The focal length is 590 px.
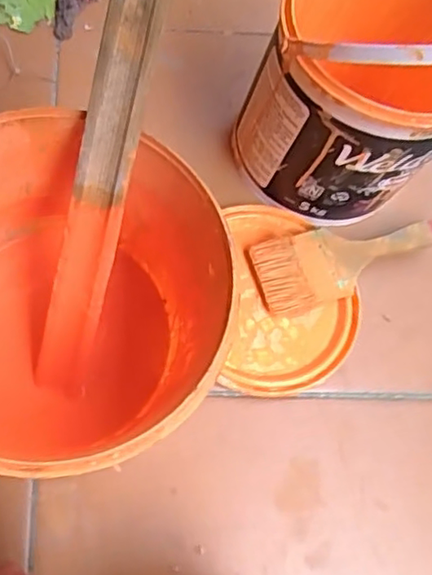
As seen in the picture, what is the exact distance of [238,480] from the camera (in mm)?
501

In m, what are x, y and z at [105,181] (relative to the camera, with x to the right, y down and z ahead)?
(-0.074, -0.070, 0.375)

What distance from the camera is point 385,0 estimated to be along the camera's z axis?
558 mm

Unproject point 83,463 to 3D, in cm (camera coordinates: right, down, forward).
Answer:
(-7.0, 9.0, 30.4)

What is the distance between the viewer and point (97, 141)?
361 mm

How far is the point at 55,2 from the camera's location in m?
0.62

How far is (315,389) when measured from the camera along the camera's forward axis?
21.53 inches

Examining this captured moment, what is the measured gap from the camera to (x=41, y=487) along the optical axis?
0.47m

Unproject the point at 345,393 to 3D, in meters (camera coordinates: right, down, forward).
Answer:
(0.107, 0.091, 0.553)

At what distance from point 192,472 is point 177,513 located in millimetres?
33

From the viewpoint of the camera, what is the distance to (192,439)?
0.50 meters

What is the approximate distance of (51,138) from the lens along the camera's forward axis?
1.257ft

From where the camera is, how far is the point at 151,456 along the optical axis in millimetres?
491
